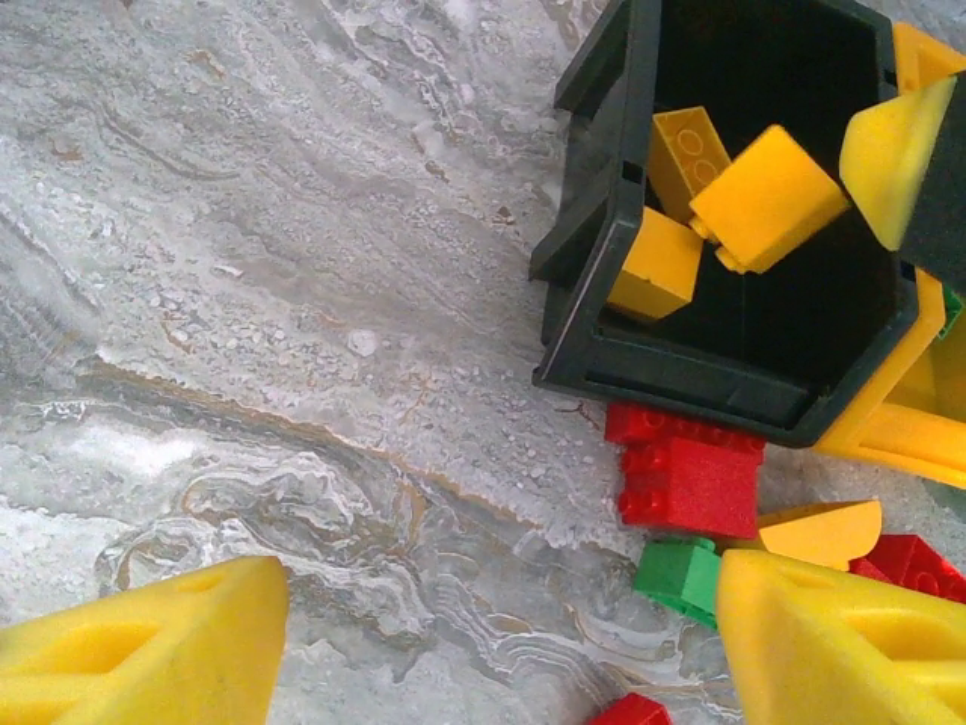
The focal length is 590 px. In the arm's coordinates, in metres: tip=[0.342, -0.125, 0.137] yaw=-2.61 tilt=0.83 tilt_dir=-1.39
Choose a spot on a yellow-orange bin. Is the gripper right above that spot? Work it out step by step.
Yellow-orange bin: pixel (907, 429)
Where the gripper would land: (375, 570)
Offset right in the picture ~ 0.205 m
Offset up in the picture ~ 0.053 m
Picture right, in the arm's axes = (cos(yaw), sin(yaw)) = (cos(-2.61), sin(-2.61)) = (-0.862, -0.507)
Picture up, in the arm's axes = (-sin(yaw), cos(yaw)) = (0.507, -0.862)
Move = offset right * picture right + offset up * picture up = 0.205 * (-0.862, -0.507) + 0.053 * (0.507, -0.862) = (-0.150, -0.150) m
Goal = tip + move = (0.342, -0.125) + (-0.150, -0.150) = (0.192, -0.275) m
Distance to move = sqrt((-0.150)**2 + (-0.150)**2) = 0.212 m
Lined up (within 0.02 m)? 0.212 >= 0.02, so no
